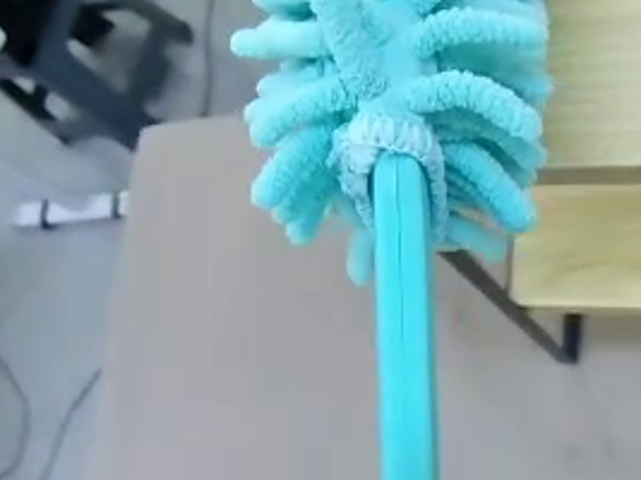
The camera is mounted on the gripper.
Between the surface at (102, 229) and the turquoise duster at (409, 30), the greater distance from the camera belongs to the surface at (102, 229).
Seen from the camera, of the surface at (61, 217) and the surface at (313, 145) the further one is the surface at (61, 217).
Comparing the surface at (97, 126) with the surface at (450, 171), the object at greater depth is the surface at (97, 126).
The distance from the surface at (241, 286) to the turquoise duster at (409, 30) is 54.2 centimeters.
In this image, the depth of the surface at (284, 457) is roughly 63.8 centimeters.
The surface at (241, 286) sits 69.9 centimeters from the camera.
The distance separating the surface at (284, 457) and the surface at (313, 145) is roughly 50.2 centimeters.
